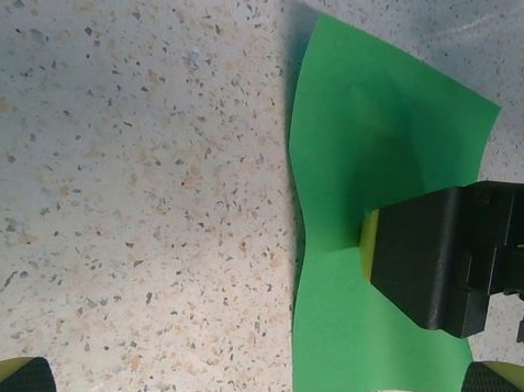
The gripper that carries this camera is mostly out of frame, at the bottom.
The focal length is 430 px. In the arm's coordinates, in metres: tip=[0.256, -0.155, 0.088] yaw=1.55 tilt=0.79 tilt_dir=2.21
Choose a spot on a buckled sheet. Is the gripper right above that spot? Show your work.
Buckled sheet: pixel (371, 170)
Spot straight below the gripper: (120, 312)
Offset right in the picture ≈ 0.142 m
Offset up in the picture ≈ 0.061 m
Picture right, in the arm's axes = (cos(yaw), sin(yaw)) = (cos(1.55), sin(1.55)) = (0.021, 1.000)
Picture up, in the arm's axes = (-sin(yaw), cos(yaw)) = (-1.000, 0.021)
Move = offset right × picture right + offset up × picture up = 0.142 × (0.021, 1.000) + 0.061 × (-1.000, 0.021) = (-0.058, 0.143) m
Target = tip + move = (0.256, -0.155) + (-0.058, 0.143) = (0.198, -0.012) m
Length of the move = √((-0.058)² + 0.143²) = 0.154 m
Lined up (within 0.02 m)? 0.154 ≥ 0.02, so no
